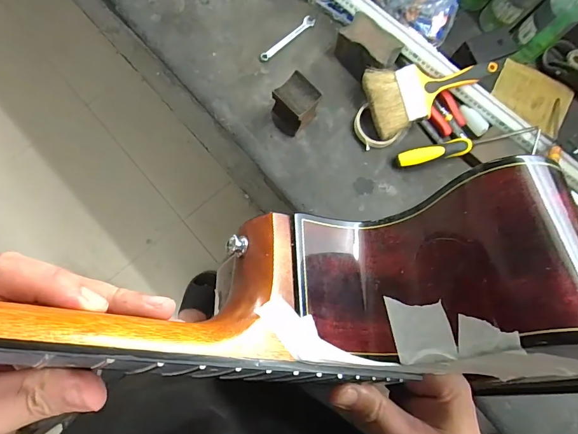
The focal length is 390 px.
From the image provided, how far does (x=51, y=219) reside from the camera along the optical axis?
4.924ft

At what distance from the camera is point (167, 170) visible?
5.010 ft

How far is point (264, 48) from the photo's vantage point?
2.443 ft

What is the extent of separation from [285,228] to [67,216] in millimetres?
1546

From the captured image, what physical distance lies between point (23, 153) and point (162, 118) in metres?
0.57

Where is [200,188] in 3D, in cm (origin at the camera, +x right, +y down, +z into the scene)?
(-35.0, -11.4, 150.4)

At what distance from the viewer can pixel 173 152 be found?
1530mm

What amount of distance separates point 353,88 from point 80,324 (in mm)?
682

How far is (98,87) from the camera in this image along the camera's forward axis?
1.51m

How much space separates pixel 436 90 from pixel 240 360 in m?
0.65

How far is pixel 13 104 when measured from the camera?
4.899 feet

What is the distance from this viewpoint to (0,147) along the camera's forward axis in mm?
1474

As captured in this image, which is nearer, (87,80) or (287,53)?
(287,53)

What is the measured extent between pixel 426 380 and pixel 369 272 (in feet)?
0.27

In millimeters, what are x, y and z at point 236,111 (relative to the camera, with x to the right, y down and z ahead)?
(-101, -199, 726)

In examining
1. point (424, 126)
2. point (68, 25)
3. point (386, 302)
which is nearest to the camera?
point (386, 302)

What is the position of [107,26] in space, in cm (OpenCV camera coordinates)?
(-71.1, -74.3, 146.8)

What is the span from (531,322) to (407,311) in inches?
2.84

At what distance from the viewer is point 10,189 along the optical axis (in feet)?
4.84

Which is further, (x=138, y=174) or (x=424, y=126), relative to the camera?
(x=138, y=174)

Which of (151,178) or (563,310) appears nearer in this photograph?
(563,310)

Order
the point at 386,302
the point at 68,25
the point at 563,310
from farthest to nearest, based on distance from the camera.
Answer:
the point at 68,25
the point at 386,302
the point at 563,310

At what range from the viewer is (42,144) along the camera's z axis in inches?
59.07
